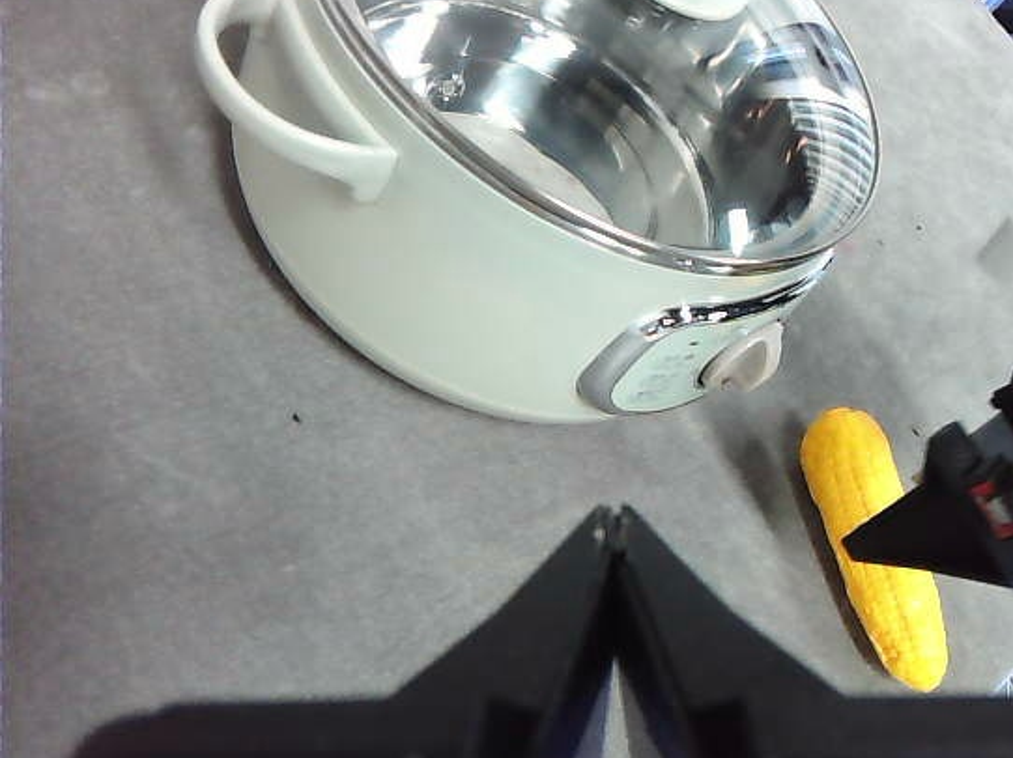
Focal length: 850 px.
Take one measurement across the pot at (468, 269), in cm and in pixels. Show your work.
Physical size ≈ 25.3 cm
Edges: (236, 168), (877, 168)
Size in the image = 877 − 236 = 641 px
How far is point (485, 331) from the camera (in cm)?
29.6
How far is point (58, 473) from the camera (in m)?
0.28
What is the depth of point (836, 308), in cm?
52.6
